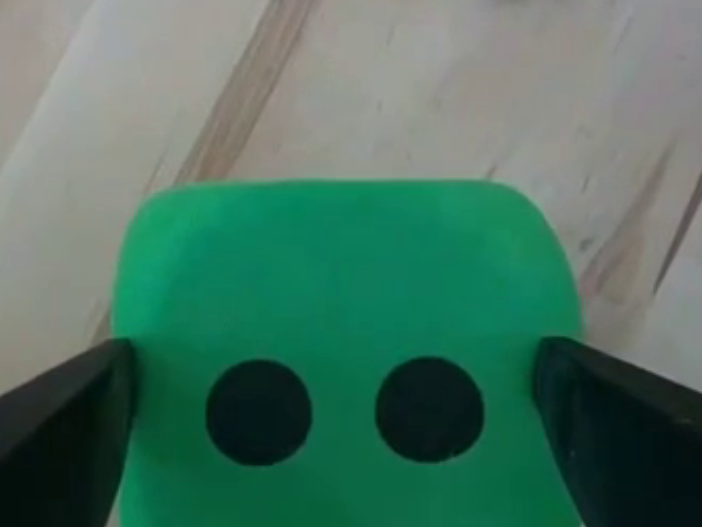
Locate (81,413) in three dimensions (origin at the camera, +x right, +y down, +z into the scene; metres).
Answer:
(-0.033, 0.018, 0.081)

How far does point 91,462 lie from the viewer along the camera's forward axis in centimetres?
8.5

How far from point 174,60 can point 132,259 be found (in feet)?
0.311

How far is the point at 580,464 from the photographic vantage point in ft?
0.325

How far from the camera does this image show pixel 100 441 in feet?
0.288

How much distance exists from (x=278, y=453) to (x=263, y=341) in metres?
0.017

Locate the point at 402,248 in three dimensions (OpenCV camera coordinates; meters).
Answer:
(0.008, -0.002, 0.108)

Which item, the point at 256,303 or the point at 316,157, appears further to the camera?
the point at 316,157

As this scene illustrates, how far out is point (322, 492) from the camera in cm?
10.7

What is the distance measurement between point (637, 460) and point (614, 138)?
0.426ft

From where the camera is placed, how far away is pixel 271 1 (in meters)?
0.186

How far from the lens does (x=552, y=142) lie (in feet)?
0.638

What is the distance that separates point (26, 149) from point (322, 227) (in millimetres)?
114

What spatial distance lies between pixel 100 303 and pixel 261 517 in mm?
97

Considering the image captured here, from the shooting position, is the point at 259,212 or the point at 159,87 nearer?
the point at 259,212

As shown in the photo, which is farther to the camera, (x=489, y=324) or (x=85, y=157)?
(x=85, y=157)

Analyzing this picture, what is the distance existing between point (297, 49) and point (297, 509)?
0.126 metres

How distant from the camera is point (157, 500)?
10.4cm

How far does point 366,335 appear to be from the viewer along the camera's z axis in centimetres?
10.7

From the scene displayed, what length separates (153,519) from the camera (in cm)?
10.4

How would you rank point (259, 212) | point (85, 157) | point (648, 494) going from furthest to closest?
point (85, 157) > point (259, 212) > point (648, 494)

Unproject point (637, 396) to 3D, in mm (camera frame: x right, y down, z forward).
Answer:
(34, 16, 87)

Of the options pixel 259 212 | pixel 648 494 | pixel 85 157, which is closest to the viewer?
pixel 648 494
